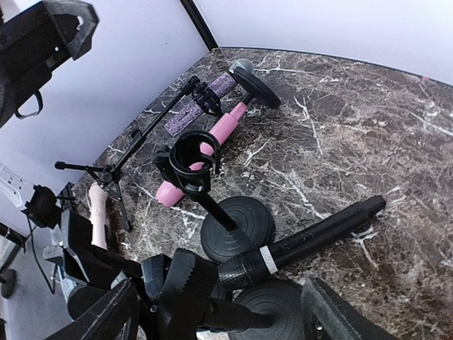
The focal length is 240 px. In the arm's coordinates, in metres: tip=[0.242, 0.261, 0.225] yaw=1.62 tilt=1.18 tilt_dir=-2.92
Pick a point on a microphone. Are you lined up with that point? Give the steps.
Microphone: at (249, 268)
Where the gripper would land if lowered vertically: (291, 319)
Offset right in the image ~ -0.038 m
Offset up in the image ~ 0.062 m
Image right, in the arm's axes = (cos(yaw), sin(yaw)) = (cos(1.62), sin(1.62)) = (-0.049, 0.999)
Image up, in the arm's axes = (-sin(yaw), cos(yaw)) = (-0.999, -0.049)
Move = offset right * image right + offset up * image up = -0.038 * (-0.049, 0.999) + 0.062 * (-0.999, -0.049) = (-0.060, -0.041) m
New position = tip + move = (0.242, 0.261) + (-0.060, -0.041) = (0.182, 0.220) m
Length of the move = sqrt((-0.060)**2 + (-0.041)**2) = 0.073 m
Lined up (within 0.02 m)? 0.073 >= 0.02, so no
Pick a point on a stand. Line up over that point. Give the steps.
Stand: at (109, 177)
Where the gripper would land if lowered vertically: (291, 319)
Offset right in the image ~ -0.312 m
Offset up in the image ~ 0.265 m
Image right, in the arm's axes = (cos(yaw), sin(yaw)) = (cos(1.62), sin(1.62)) = (-0.049, 0.999)
Image up, in the arm's axes = (-sin(yaw), cos(yaw)) = (-0.999, -0.049)
Move = offset right * image right + offset up * image up = -0.312 * (-0.049, 0.999) + 0.265 * (-0.999, -0.049) = (-0.249, -0.325) m
New position = tip + move = (0.242, 0.261) + (-0.249, -0.325) = (-0.007, -0.064) m
Length of the move = sqrt((-0.249)**2 + (-0.325)**2) = 0.409 m
Lined up before the move (within 0.02 m)? 0.409 >= 0.02, so no
